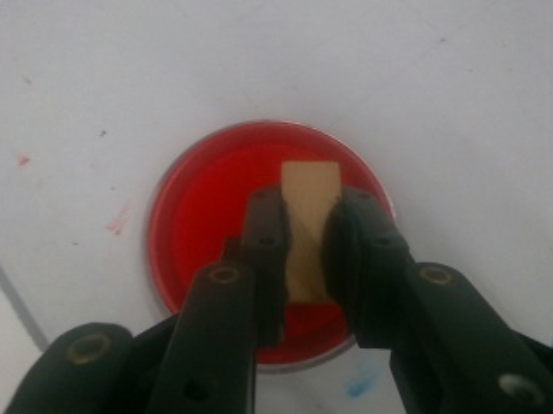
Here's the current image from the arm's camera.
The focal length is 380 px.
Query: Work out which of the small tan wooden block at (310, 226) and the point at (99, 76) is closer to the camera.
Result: The small tan wooden block at (310, 226), it seems.
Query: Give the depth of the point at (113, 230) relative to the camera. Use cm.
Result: 12.9 centimeters from the camera.
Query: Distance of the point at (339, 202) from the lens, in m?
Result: I'd say 0.096 meters.
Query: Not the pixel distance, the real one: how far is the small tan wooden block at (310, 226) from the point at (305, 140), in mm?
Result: About 39 millimeters, straight-line.
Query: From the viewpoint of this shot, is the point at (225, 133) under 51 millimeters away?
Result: no
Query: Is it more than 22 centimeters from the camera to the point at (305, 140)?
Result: no
